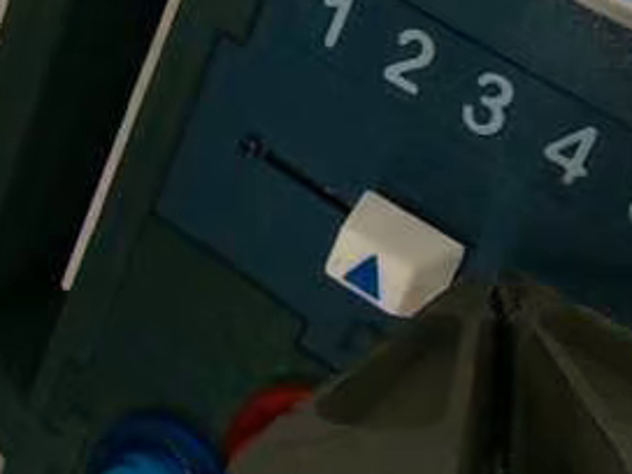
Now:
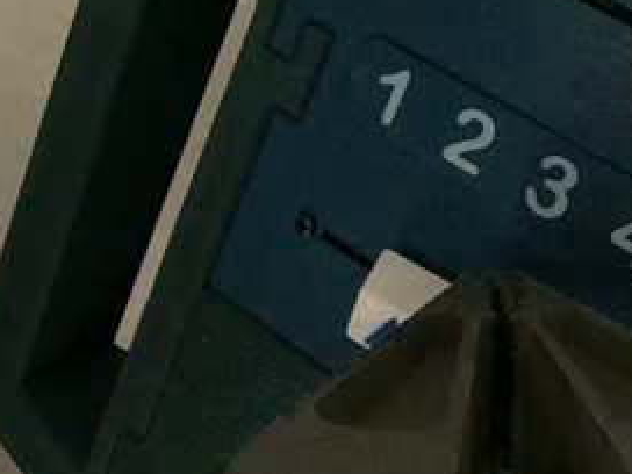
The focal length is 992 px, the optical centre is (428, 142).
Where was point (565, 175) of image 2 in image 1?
[501, 92]
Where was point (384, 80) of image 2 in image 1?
[328, 2]
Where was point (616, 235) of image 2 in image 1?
[550, 150]
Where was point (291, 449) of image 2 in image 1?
on the gripper
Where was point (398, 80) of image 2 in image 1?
[341, 2]
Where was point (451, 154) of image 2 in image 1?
[392, 73]
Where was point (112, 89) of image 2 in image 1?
[62, 18]
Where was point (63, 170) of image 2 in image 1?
[12, 101]
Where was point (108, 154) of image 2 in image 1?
[56, 85]
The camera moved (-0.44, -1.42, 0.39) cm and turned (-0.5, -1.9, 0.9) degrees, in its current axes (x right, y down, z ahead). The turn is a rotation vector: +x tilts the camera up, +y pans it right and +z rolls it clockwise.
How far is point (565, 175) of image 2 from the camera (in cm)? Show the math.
Match in image 1: (501, 92)
Lens distortion: small
Corrected for the turn = (501, 92) rotated by (0.5, 1.9, -0.9) degrees = (533, 82)
Parallax in y = 82 − 175 = -93 px
Pixels from centre = 82 − 142 = -60 px
Depth = (focal length × move down − pixels from centre × move ahead) / parallax = (992 × (-1.42) − (-60) × 0.39) / (-93) = (-1408.64 − (-23.4)) / (-93) = -1385.24 / (-93) = 14.9 cm
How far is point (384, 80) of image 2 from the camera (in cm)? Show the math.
Match in image 1: (328, 2)
Lens distortion: small
Corrected for the turn = (328, 2) rotated by (0.5, 1.9, -0.9) degrees = (359, -5)
Parallax in y = -5 − 80 = -85 px
Pixels from centre = -5 − 142 = -147 px
Depth = (focal length × move down − pixels from centre × move ahead) / parallax = (992 × (-1.42) − (-147) × 0.39) / (-85) = (-1408.64 − (-57.33)) / (-85) = -1351.31 / (-85) = 15.9 cm
